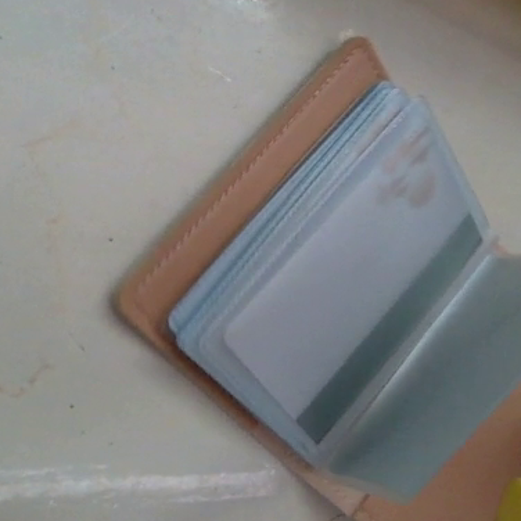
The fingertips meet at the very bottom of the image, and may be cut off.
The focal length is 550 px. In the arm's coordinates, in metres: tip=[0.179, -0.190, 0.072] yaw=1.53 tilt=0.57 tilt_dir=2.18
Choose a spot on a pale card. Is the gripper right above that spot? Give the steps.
Pale card: pixel (333, 306)
Going straight down, the gripper lands at: (132, 417)
Offset right in the image ≈ 0.055 m
Offset up in the image ≈ 0.027 m
Image right, in the arm's axes = (cos(yaw), sin(yaw)) = (cos(1.53), sin(1.53)) = (0.041, 0.999)
Image up, in the arm's axes = (-sin(yaw), cos(yaw)) = (-0.999, 0.041)
Move = offset right × image right + offset up × image up = 0.055 × (0.041, 0.999) + 0.027 × (-0.999, 0.041) = (-0.025, 0.056) m
Goal = tip + move = (0.179, -0.190) + (-0.025, 0.056) = (0.154, -0.134) m
Distance to move = √((-0.025)² + 0.056²) = 0.061 m
Lined up (within 0.02 m)? 0.061 ≥ 0.02, so no
